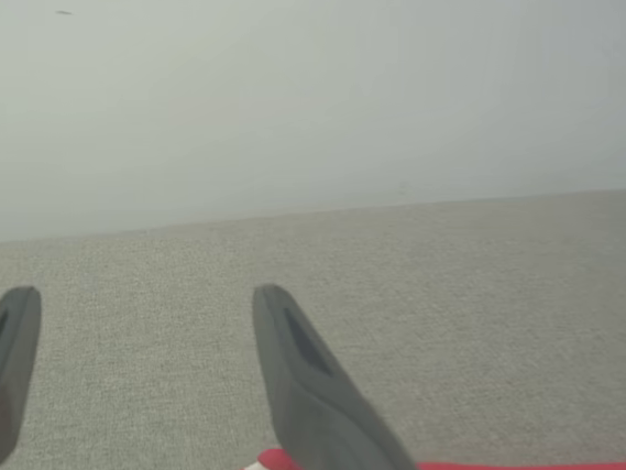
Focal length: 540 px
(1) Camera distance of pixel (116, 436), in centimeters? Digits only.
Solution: 24.4
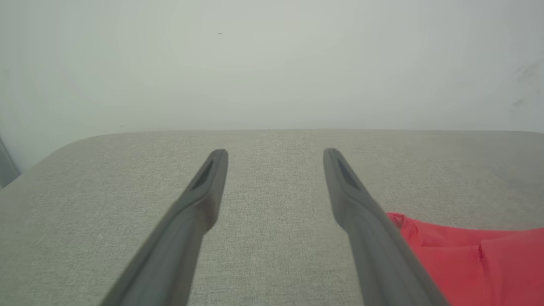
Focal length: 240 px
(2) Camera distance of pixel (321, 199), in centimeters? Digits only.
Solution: 29.7
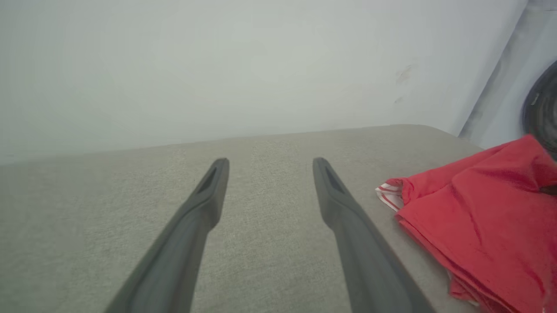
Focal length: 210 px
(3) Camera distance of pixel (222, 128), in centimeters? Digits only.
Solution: 58.8
